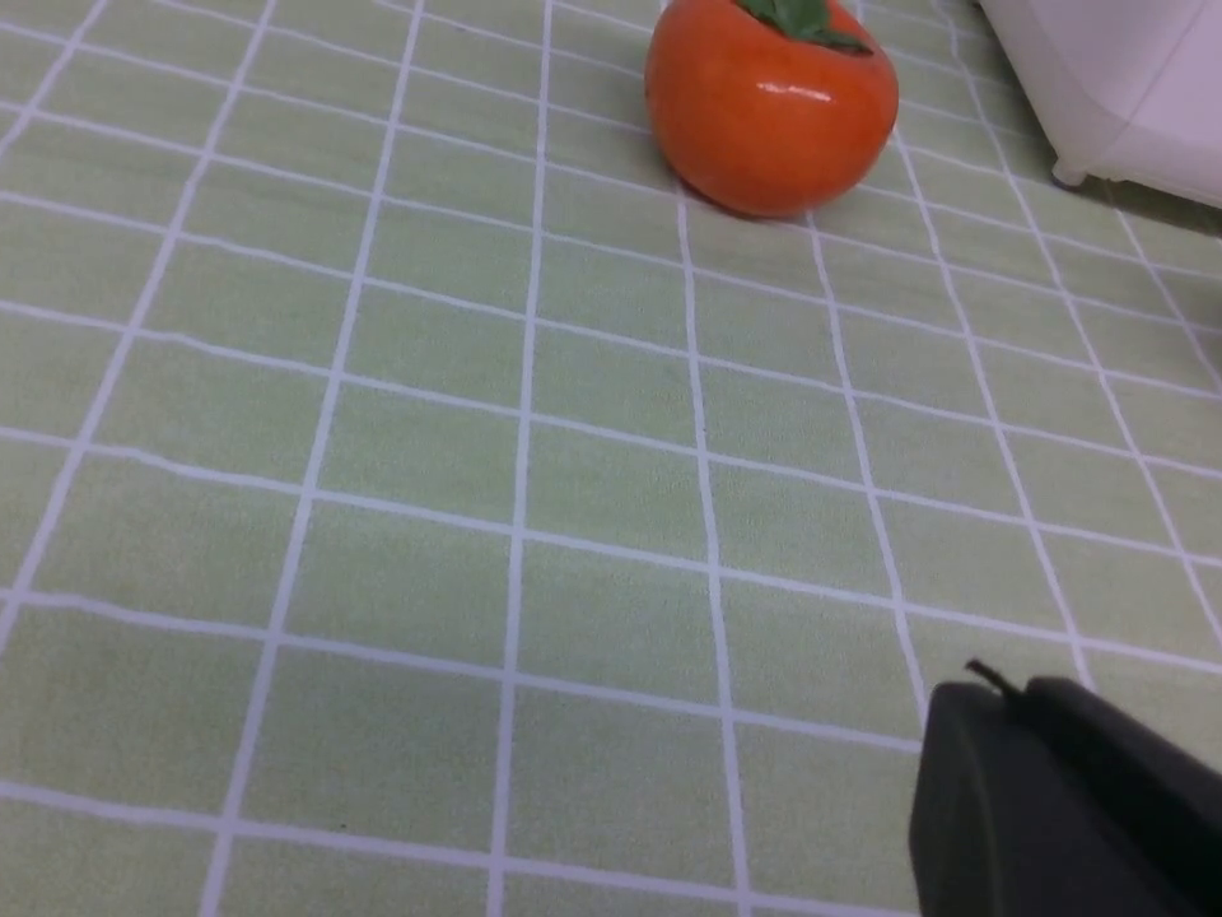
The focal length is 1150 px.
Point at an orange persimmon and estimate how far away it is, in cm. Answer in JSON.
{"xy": [769, 110], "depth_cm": 34.3}
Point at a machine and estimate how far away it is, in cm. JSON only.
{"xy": [1202, 103], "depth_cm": 42.5}
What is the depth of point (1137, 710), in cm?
27.5
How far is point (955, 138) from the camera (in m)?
0.46
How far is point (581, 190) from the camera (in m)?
0.36
